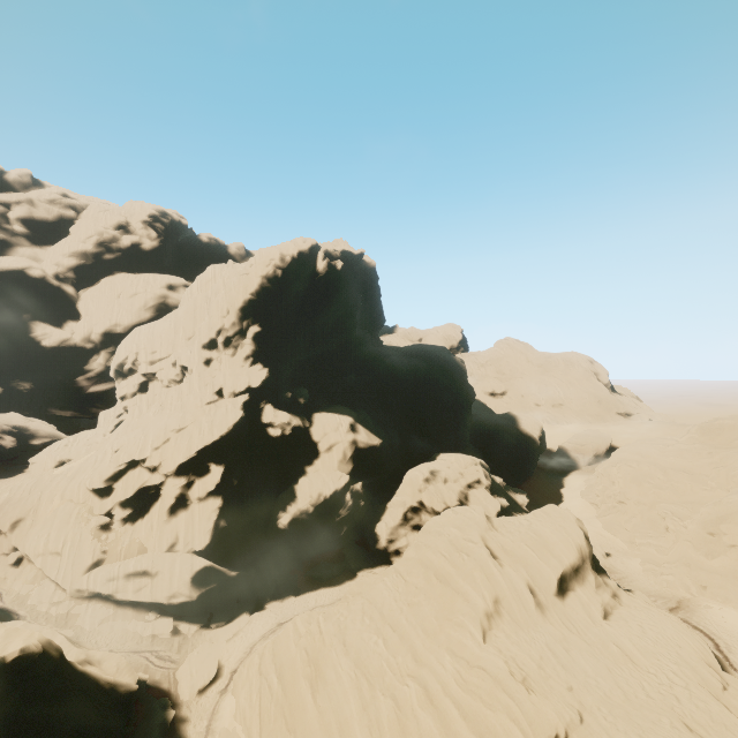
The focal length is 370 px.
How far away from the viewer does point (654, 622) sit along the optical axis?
23688mm

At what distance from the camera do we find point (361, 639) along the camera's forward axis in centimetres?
2270

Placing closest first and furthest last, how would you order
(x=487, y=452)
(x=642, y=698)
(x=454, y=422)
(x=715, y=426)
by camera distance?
(x=642, y=698) < (x=715, y=426) < (x=454, y=422) < (x=487, y=452)

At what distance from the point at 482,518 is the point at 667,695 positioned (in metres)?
13.0

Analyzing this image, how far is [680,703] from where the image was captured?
18328 millimetres

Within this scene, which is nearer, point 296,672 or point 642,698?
point 642,698

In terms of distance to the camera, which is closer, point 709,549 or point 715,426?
point 709,549

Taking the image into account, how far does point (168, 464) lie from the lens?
40188mm

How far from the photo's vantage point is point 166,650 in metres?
32.7

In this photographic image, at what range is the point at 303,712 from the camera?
2108 cm

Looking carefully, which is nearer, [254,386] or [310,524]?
[310,524]

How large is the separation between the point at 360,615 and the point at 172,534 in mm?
24448

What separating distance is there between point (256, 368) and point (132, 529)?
880 inches

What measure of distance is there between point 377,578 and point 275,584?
1883cm

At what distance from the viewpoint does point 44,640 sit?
74.2 feet

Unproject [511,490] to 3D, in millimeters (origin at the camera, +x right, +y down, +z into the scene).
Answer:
(21805, 18627, 56500)

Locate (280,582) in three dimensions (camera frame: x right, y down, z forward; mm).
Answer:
(-10003, 24256, 41844)

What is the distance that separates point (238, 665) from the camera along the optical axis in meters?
31.4

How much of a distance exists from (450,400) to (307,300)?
29789 mm

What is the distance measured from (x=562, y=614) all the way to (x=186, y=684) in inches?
1149

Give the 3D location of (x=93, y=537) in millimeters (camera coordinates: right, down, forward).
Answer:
(-29137, 17898, 39094)

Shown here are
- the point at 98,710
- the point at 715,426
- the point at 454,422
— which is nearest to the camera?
the point at 98,710

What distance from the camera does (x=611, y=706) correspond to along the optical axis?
17.7 m
